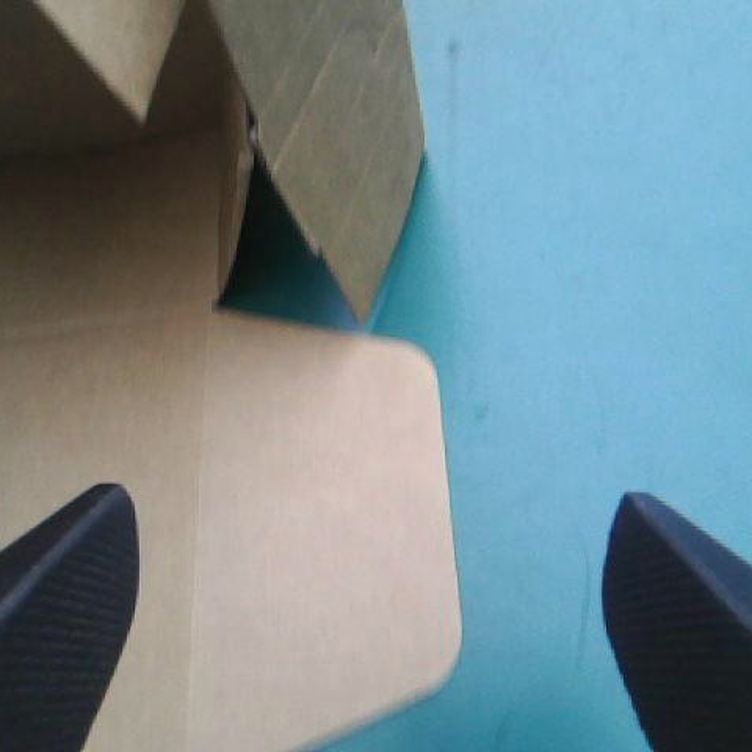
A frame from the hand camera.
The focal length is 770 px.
How far is the fingertip position from the box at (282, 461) (centimeters)?
Answer: ~19.1 centimeters
